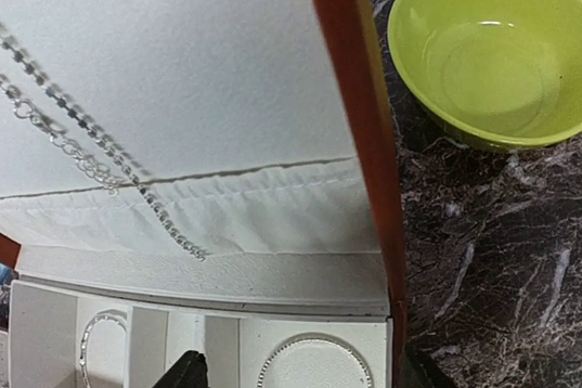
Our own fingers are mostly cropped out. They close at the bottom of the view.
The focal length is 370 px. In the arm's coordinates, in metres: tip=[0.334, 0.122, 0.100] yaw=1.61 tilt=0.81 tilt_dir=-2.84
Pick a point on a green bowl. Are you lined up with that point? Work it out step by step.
Green bowl: pixel (499, 46)
Spot straight below the gripper: (351, 339)
Error right in the picture ≈ 0.098 m
Error up in the picture ≈ 0.152 m
Picture right, in the arm's axes = (cos(yaw), sin(yaw)) = (cos(1.61), sin(1.61)) = (-0.039, 0.999)
Picture up, in the arm's axes = (-sin(yaw), cos(yaw)) = (-0.999, -0.039)
Move = error right × picture right + error up × picture up = 0.098 × (-0.039, 0.999) + 0.152 × (-0.999, -0.039) = (-0.156, 0.092) m
New position = tip + move = (0.334, 0.122) + (-0.156, 0.092) = (0.178, 0.214) m
Length of the move = √((-0.156)² + 0.092²) = 0.181 m
Lined up (within 0.02 m)? 0.181 ≥ 0.02, so no
